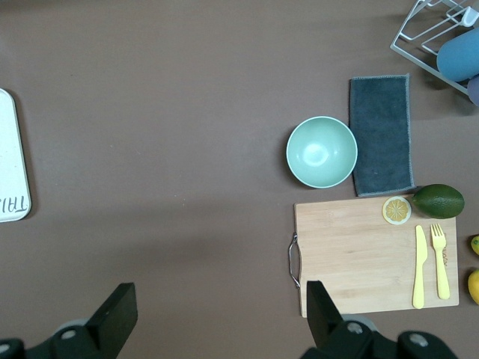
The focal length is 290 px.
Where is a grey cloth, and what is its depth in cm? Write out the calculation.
Position in the image: (379, 125)
Endpoints: (378, 76), (384, 193)
Size in the image = √((384 − 378)² + (193 − 76)²) = 117 px
Real size ≈ 23.7 cm
Depth = focal length × real size ÷ size in the image = 290 × 23.7 ÷ 117 = 58.7 cm
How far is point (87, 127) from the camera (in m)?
0.58
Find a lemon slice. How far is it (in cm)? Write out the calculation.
Position in the image: (397, 209)
Endpoints: (382, 210), (411, 210)
Size in the image = 411 − 382 = 29 px
Real size ≈ 5.8 cm
Depth = focal length × real size ÷ size in the image = 290 × 5.8 ÷ 29 = 58.0 cm
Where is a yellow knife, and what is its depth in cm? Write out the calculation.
Position in the image: (421, 246)
Endpoints: (418, 308), (422, 227)
Size in the image = √((422 − 418)² + (308 − 227)²) = 81 px
Real size ≈ 16.8 cm
Depth = focal length × real size ÷ size in the image = 290 × 16.8 ÷ 81 = 60.1 cm
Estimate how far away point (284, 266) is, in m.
0.59
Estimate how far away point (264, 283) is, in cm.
59.6
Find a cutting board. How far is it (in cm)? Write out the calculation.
Position in the image: (361, 256)
Endpoints: (301, 259), (456, 249)
Size in the image = √((456 − 301)² + (259 − 249)²) = 155 px
Real size ≈ 32.2 cm
Depth = focal length × real size ÷ size in the image = 290 × 32.2 ÷ 155 = 60.2 cm
